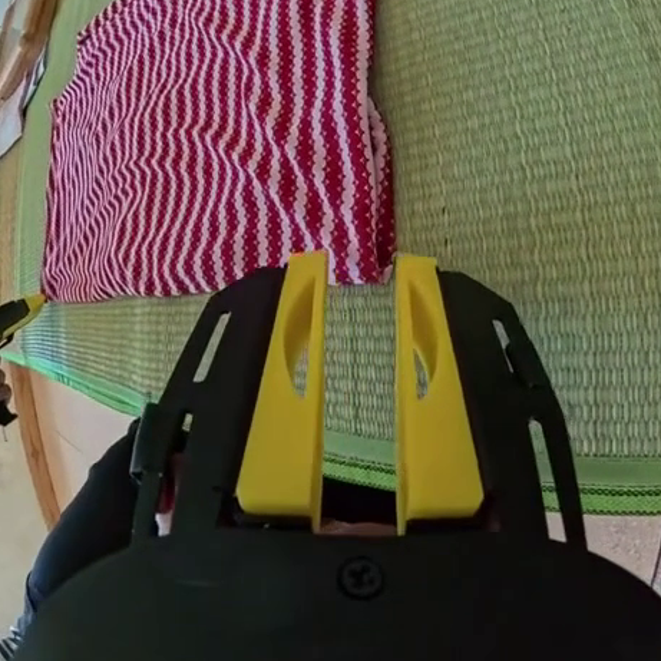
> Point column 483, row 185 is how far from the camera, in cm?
14.7
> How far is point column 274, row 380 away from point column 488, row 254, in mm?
108
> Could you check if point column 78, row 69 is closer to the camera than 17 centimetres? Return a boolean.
False
